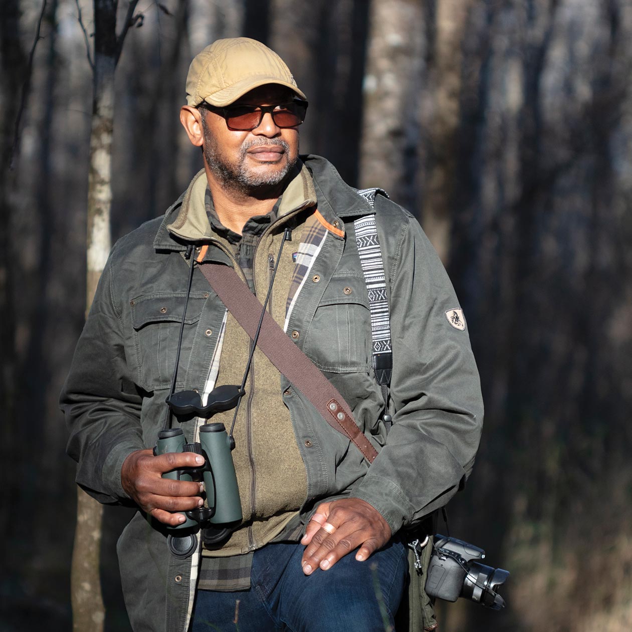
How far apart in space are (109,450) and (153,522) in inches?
11.4

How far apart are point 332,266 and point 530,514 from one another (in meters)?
8.89

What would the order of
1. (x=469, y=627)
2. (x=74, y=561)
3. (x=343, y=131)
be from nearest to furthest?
(x=74, y=561) → (x=469, y=627) → (x=343, y=131)

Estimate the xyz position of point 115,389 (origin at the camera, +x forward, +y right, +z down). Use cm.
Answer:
(550, -72, 27)

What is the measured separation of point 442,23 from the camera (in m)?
12.1

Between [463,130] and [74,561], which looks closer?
[74,561]

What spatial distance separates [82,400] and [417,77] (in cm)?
530

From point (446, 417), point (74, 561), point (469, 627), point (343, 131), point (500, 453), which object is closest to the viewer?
point (446, 417)

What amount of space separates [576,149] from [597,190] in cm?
300

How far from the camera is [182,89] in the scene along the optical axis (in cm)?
2686

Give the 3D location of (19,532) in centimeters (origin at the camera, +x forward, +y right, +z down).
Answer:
(1379, -268, 196)

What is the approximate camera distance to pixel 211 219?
534 cm

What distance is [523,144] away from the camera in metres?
25.4

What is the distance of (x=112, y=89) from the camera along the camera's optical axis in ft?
22.5

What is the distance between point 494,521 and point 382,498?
1013cm

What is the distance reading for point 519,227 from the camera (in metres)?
24.9

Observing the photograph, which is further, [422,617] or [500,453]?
[500,453]

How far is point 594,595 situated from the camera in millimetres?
11031

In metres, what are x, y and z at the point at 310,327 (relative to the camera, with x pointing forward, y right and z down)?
(4.90, -0.02, 0.04)

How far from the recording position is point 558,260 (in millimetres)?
28078

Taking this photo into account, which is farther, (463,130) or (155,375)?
(463,130)

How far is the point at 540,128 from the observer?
25984mm

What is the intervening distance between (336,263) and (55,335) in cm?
2079
